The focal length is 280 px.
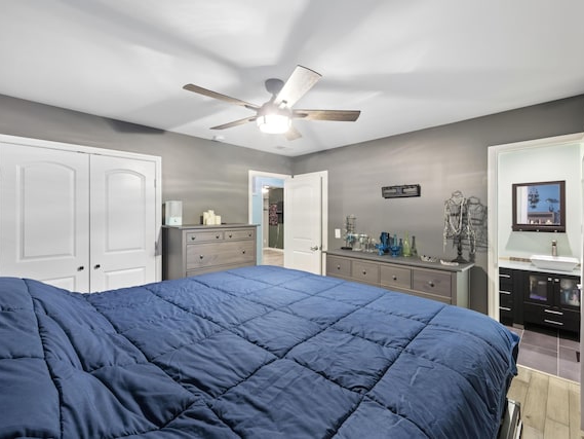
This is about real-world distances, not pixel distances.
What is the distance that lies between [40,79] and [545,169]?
5.58 meters

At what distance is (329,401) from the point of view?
2.77ft

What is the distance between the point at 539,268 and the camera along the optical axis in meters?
3.35

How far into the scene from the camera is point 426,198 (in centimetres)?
344

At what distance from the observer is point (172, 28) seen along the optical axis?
1.64 metres

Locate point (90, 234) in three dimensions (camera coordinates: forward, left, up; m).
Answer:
(2.95, 2.11, -0.16)

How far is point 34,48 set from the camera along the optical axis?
1.83 m

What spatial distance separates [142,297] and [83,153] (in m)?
2.02

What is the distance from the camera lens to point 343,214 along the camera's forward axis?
14.1 ft

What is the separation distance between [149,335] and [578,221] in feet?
15.7

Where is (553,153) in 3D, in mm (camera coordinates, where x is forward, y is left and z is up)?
(3651, -3429, 858)

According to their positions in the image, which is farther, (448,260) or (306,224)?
(306,224)

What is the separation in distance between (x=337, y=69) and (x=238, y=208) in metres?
2.66

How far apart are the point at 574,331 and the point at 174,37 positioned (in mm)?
4740

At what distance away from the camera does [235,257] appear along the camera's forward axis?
3623mm

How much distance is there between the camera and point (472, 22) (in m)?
1.57

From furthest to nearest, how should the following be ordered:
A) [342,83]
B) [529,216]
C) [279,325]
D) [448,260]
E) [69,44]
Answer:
[529,216]
[448,260]
[342,83]
[69,44]
[279,325]

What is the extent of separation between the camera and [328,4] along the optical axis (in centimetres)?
145

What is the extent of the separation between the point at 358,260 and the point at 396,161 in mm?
1388

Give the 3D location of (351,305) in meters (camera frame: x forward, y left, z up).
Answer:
(1.67, -0.36, -0.51)

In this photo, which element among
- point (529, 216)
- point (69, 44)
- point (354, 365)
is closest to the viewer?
point (354, 365)

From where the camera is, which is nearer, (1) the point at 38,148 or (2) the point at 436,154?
(1) the point at 38,148

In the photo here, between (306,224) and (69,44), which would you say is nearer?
(69,44)
